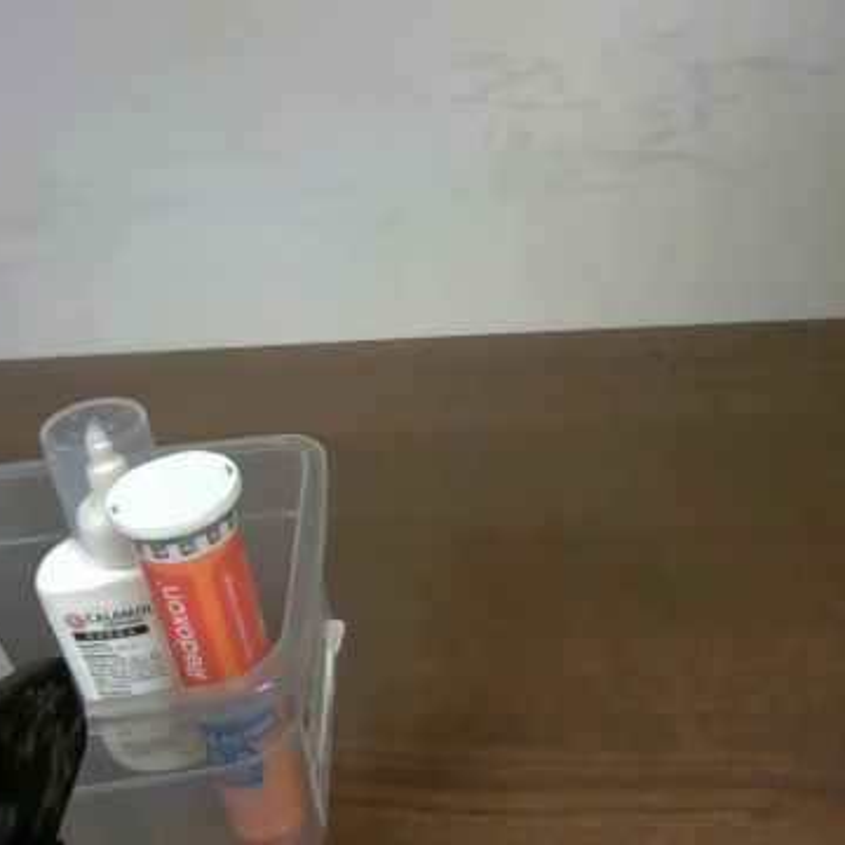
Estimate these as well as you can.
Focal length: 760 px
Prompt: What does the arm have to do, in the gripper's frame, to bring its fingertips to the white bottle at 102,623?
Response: 0.108 m left, 0.087 m down and 0.118 m forward.

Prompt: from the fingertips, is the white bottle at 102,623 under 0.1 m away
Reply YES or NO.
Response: NO.

